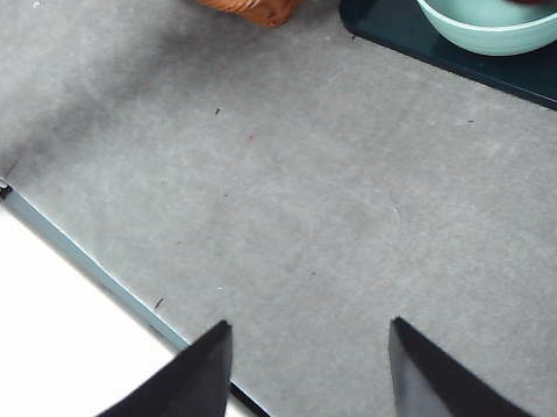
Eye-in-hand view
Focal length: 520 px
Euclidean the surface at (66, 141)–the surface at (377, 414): 14.0 in.
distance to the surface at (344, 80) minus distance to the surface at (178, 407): 11.9 in.
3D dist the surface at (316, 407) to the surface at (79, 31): 16.9 in.
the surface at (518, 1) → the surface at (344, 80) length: 4.9 in.
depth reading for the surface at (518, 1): 12.7 in.
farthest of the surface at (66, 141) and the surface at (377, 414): The surface at (66, 141).
